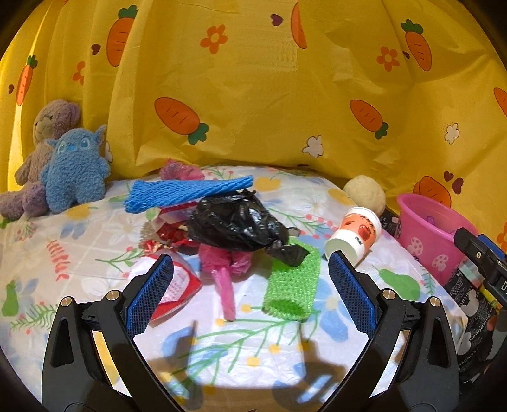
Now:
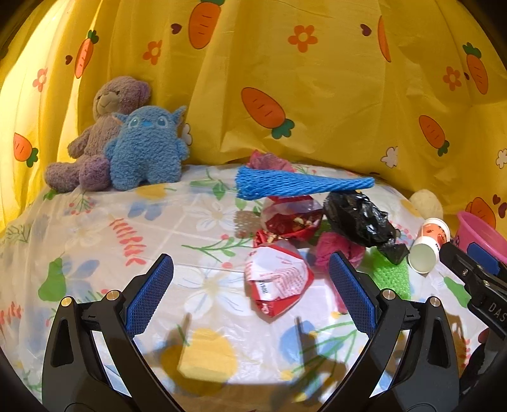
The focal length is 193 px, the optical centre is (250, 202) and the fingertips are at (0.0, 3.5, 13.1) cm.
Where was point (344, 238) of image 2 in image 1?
[211, 243]
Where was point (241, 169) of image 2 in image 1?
[135, 183]
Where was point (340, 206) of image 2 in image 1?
[197, 212]
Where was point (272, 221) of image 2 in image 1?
[162, 230]
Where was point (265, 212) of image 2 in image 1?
[154, 222]
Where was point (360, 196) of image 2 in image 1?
[236, 198]
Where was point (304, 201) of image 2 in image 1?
[190, 208]
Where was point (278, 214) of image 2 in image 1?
[165, 224]
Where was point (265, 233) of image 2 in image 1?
[152, 243]
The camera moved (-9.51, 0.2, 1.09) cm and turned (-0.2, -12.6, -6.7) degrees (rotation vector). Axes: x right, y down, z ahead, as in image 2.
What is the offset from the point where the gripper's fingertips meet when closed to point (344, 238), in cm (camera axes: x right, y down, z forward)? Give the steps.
In image 1: (211, 243)
Lens distortion: too large to triangulate
Estimated depth ≈ 19.2 cm
Right of the camera ≈ 10.3 cm
Down from the camera ≈ 4.0 cm
From the fingertips = (right, down, depth) − fingertips = (10.3, 4.0, 19.2) − (0.0, 3.5, 13.1) = (10.3, 0.5, 6.1) cm
Between the fingers? no
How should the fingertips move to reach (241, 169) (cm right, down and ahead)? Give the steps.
In image 1: (135, 183)
Lens distortion: too large to triangulate
Estimated depth ≈ 27.0 cm
Right of the camera ≈ -1.4 cm
Down from the camera ≈ -4.7 cm
From the fingertips = (right, down, depth) − fingertips = (-1.4, -4.7, 27.0) − (0.0, 3.5, 13.1) = (-1.4, -8.2, 13.9) cm
Between the fingers? no
